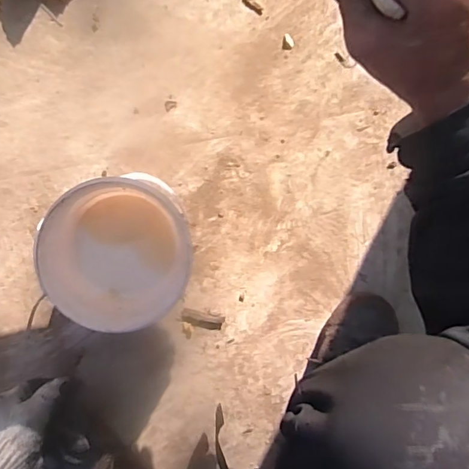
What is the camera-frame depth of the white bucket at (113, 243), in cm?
54.9
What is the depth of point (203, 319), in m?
0.636
